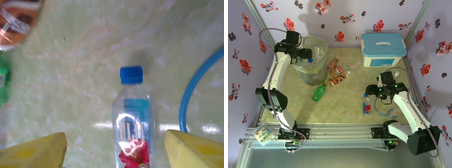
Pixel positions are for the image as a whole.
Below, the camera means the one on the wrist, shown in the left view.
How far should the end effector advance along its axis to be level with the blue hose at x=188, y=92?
About 95 millimetres along the axis.
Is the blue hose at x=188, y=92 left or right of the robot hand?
Pretty sure it's right.
